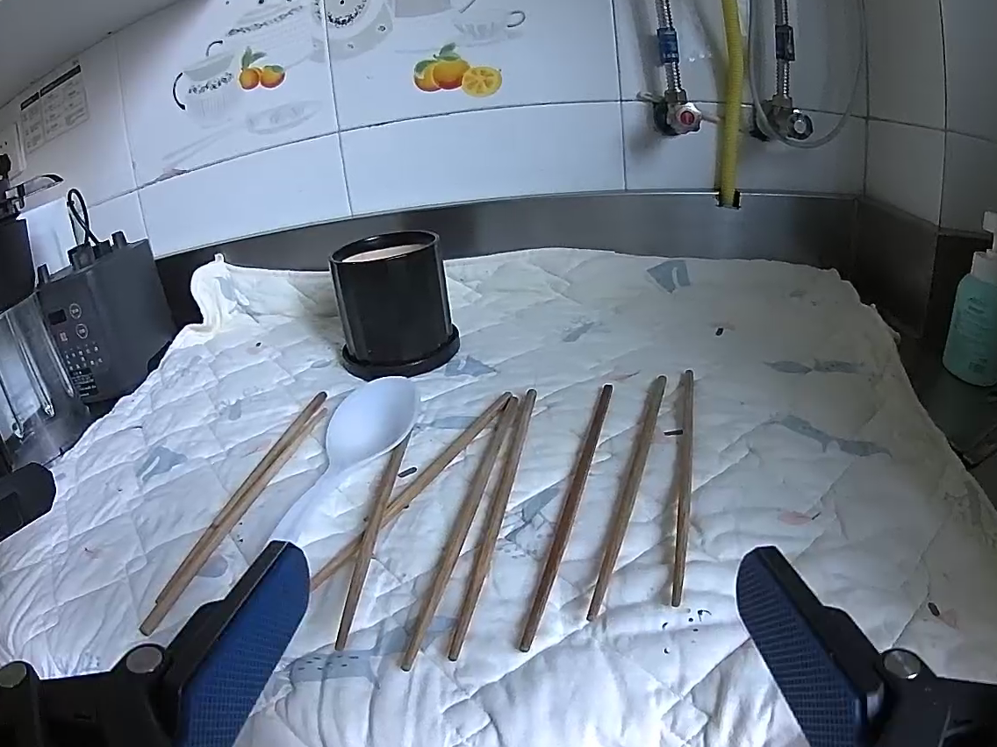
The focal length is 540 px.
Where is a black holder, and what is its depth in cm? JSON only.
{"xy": [391, 289], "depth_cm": 43.8}
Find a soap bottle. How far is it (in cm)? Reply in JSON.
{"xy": [971, 365], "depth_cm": 37.8}
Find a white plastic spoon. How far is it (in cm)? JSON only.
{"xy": [372, 420], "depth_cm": 39.5}
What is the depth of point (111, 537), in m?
0.299
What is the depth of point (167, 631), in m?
0.234
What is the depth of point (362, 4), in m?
0.488
